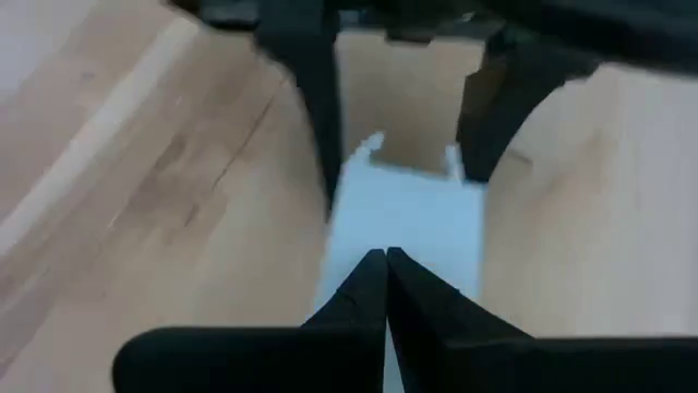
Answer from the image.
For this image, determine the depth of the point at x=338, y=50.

About 0.203 m.

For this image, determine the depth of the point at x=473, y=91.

About 0.152 m.

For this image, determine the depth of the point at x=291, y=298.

About 0.155 m.

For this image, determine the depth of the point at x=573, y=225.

About 0.176 m.

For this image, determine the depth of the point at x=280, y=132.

About 0.183 m.

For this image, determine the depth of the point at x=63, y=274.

About 0.152 m.

